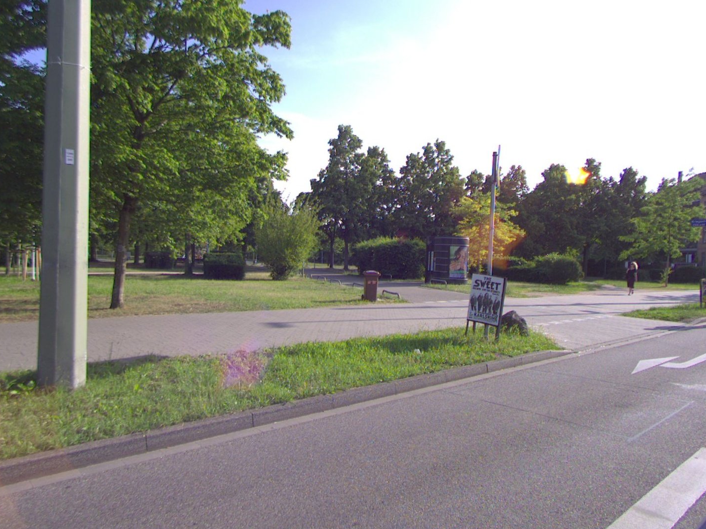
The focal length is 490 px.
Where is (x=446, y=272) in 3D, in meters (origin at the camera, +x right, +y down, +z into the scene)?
(5.19, 0.42, 27.73)

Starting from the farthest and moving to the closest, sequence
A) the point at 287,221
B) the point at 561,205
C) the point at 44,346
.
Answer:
the point at 561,205
the point at 287,221
the point at 44,346

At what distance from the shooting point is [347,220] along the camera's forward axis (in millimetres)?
49322

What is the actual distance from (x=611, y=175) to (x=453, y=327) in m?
54.8

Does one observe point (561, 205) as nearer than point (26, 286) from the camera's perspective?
No

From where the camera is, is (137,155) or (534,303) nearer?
(137,155)

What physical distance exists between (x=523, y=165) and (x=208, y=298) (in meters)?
48.4

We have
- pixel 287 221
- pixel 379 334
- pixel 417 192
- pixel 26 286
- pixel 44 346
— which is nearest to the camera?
pixel 44 346

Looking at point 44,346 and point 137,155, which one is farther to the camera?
point 137,155

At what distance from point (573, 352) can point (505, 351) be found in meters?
1.70

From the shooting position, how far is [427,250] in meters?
29.5

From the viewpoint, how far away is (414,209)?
51740 millimetres

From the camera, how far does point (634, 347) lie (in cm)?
978

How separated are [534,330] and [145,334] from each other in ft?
23.5

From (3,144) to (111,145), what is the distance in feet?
5.37

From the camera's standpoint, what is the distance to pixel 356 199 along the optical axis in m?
51.2

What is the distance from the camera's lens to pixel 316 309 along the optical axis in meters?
12.1

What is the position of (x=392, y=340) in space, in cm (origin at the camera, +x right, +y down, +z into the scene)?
(65, 123, 827)

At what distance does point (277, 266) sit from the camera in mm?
29067

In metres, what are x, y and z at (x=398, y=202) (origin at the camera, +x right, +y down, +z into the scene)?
(4.99, -6.73, 55.68)

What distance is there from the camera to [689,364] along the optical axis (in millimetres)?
8064

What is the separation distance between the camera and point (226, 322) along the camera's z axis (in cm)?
935

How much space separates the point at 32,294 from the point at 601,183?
189 feet
